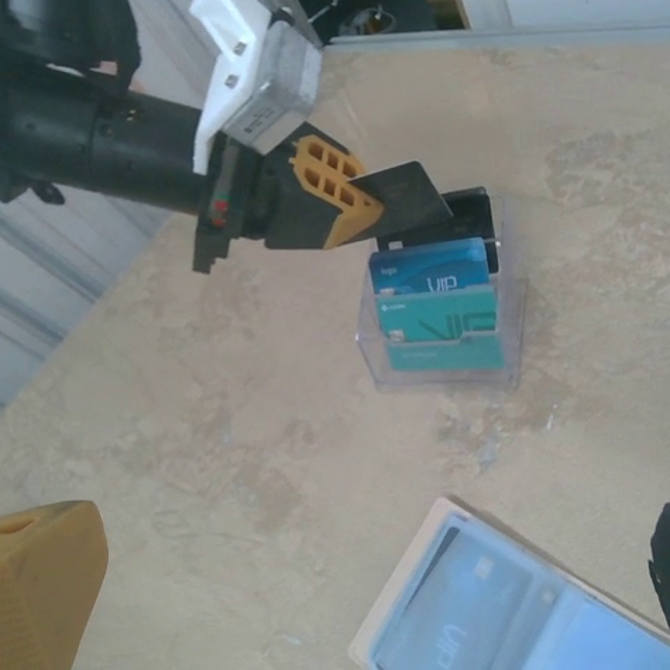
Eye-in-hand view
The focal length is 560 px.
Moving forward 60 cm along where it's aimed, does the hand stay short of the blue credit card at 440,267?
no
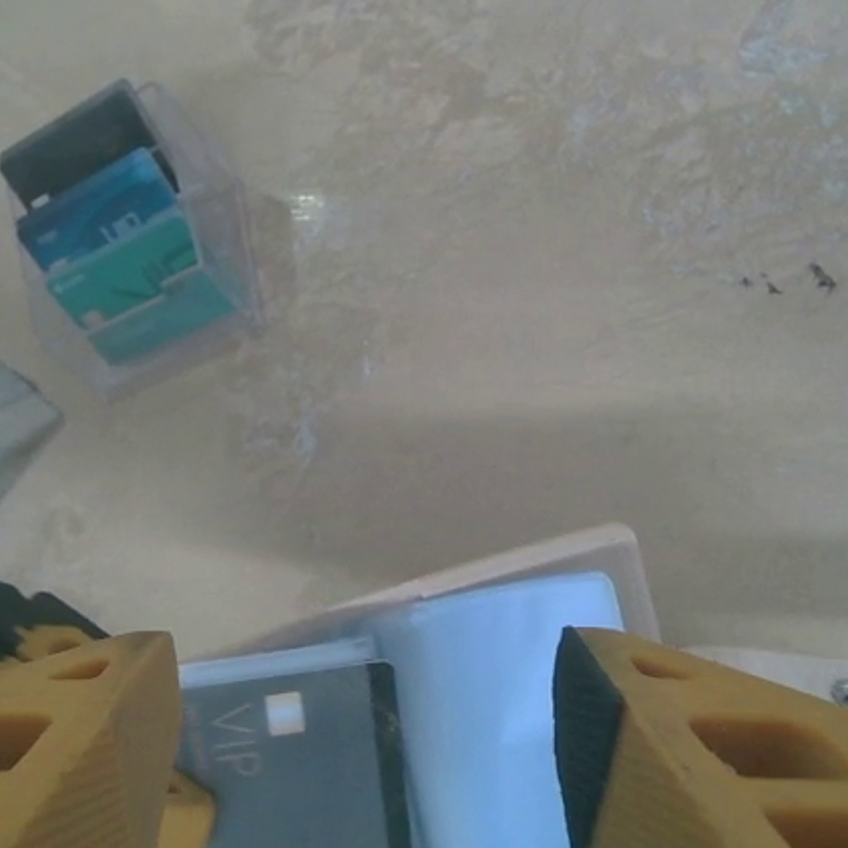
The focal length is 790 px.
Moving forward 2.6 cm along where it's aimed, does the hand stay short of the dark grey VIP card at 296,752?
yes
